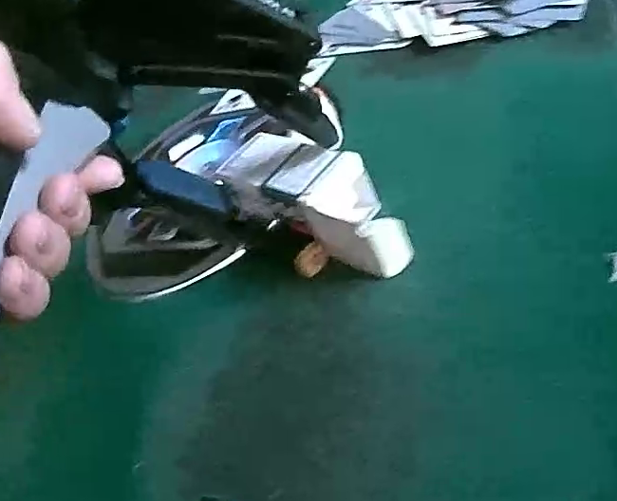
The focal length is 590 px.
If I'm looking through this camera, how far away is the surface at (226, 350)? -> approx. 267 mm
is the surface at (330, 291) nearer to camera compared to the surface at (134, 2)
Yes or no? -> no
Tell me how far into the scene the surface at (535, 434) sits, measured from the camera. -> approx. 178 mm
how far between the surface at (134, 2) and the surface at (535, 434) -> approx. 188 mm
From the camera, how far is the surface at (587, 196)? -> approx. 235 mm
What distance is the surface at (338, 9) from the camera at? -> approx. 489 mm
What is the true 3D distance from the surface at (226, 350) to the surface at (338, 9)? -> approx. 346 mm
